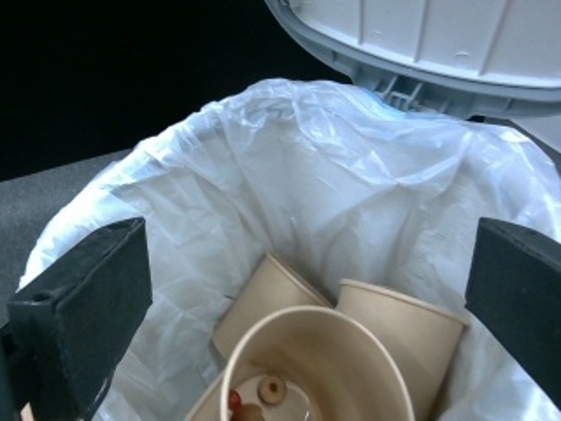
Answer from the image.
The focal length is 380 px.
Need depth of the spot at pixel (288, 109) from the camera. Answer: 229 mm
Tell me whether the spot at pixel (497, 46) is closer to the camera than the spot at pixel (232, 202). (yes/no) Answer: Yes
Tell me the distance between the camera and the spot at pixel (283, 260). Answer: 315 mm
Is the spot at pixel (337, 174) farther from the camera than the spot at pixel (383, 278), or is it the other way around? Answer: The spot at pixel (383, 278)
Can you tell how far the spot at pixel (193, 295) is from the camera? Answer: 263 mm
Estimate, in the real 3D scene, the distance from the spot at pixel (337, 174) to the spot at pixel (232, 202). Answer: 73 mm
